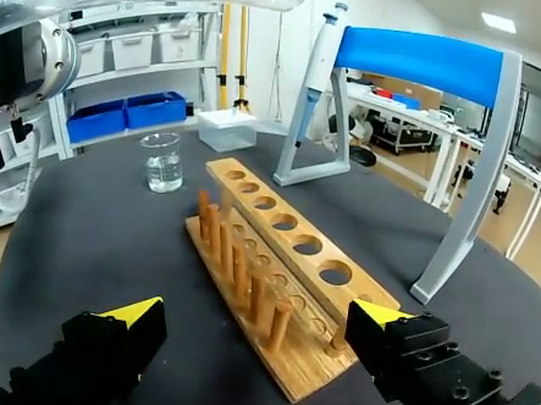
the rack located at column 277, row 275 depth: 0.24 m
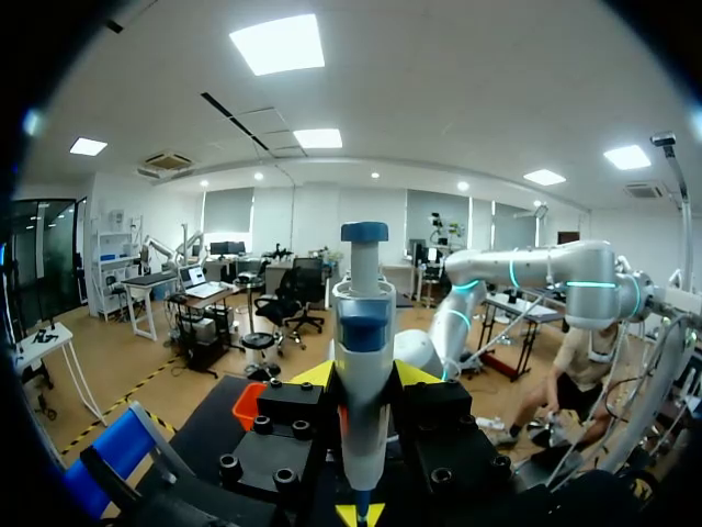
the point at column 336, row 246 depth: 5.13 m
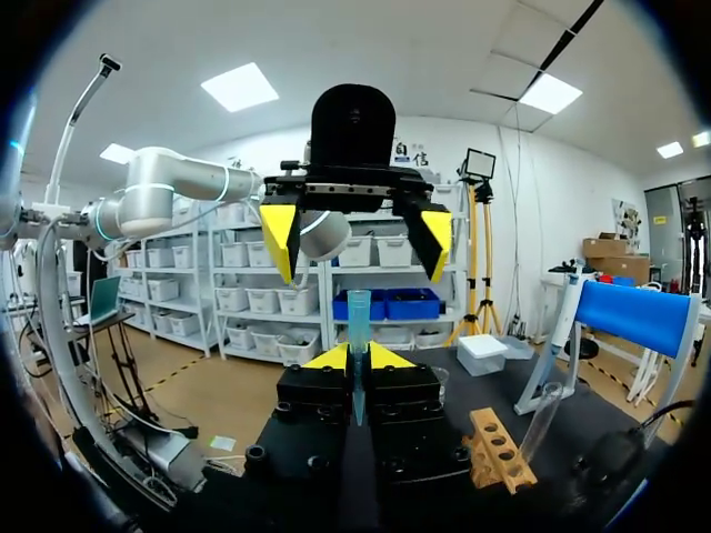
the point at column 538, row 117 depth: 1.78 m
